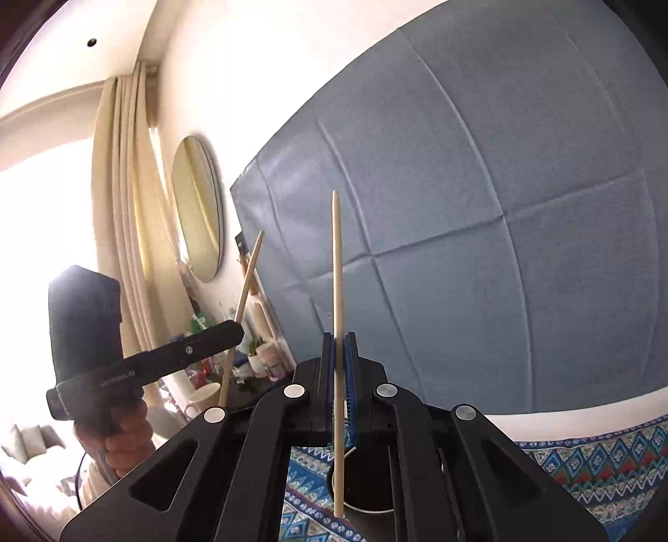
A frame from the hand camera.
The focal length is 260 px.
The z-distance from the camera to the spot at <285, 59> is 15.1 in.
In camera coordinates, the spot at <271, 122> has a depth of 18.4 in.
From the viewpoint of this photo, the spot at <167, 209> is 44.3 in away.
